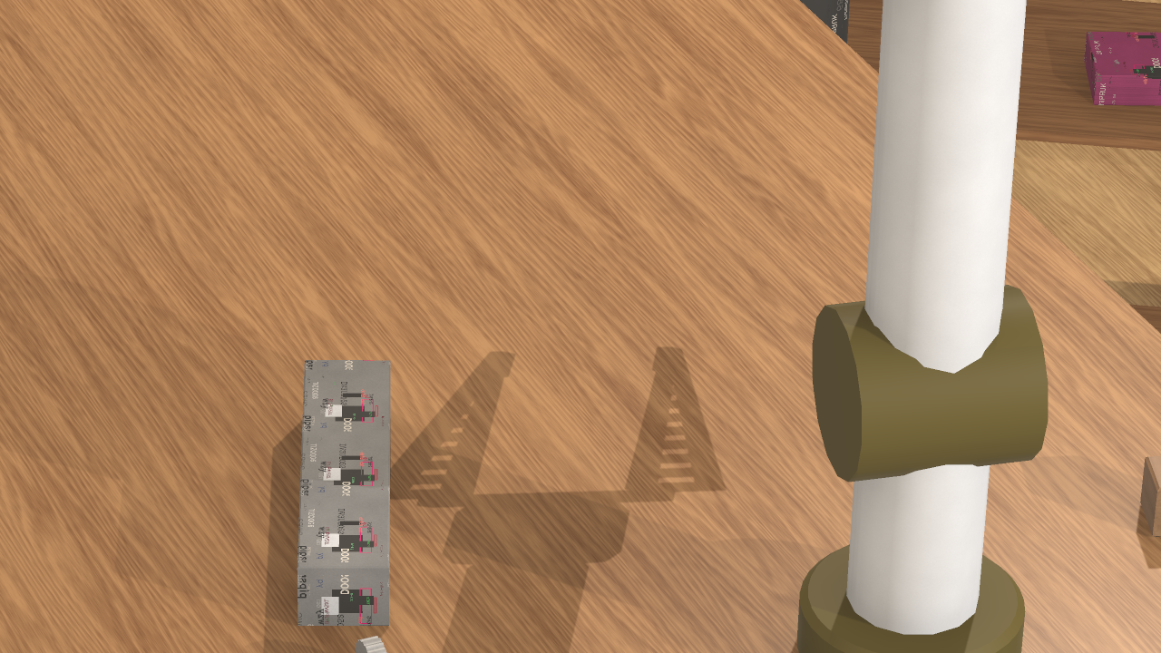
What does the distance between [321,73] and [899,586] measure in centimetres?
68.5

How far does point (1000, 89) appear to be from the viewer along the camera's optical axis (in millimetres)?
2114

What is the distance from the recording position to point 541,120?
2756 millimetres

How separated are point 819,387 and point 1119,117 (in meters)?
1.63

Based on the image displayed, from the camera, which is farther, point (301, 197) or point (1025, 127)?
point (1025, 127)

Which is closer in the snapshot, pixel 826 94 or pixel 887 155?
pixel 887 155

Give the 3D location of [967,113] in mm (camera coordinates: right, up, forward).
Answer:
(177, 98, 2113)

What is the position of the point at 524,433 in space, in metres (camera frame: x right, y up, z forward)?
(-0.030, -0.058, 2.473)

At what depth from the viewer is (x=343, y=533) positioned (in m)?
2.33

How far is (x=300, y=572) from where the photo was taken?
2304 millimetres

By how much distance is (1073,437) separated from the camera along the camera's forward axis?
97.71 inches

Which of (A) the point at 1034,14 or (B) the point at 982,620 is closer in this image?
(B) the point at 982,620

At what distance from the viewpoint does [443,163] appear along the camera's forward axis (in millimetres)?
2710

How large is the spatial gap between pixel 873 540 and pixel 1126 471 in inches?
9.98

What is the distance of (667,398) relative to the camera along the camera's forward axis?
250.5 cm

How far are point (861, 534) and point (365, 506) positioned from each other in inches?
10.36

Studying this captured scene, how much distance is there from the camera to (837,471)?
2.23 m

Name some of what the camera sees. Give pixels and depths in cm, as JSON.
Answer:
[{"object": "box", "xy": [345, 494], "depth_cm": 235.7}]
